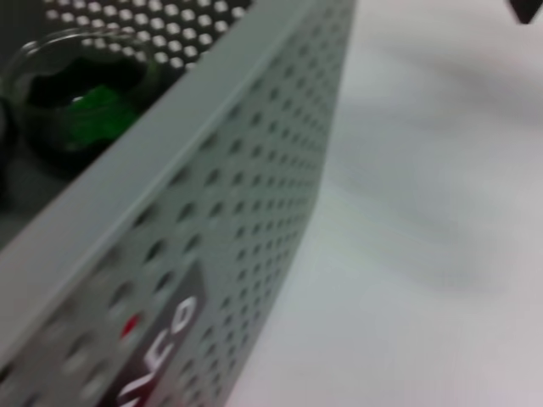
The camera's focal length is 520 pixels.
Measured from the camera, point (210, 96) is 8 cm away.
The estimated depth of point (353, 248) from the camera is 25 cm.
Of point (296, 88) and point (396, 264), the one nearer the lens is point (296, 88).
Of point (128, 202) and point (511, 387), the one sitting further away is point (511, 387).
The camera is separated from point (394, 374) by 21 cm.
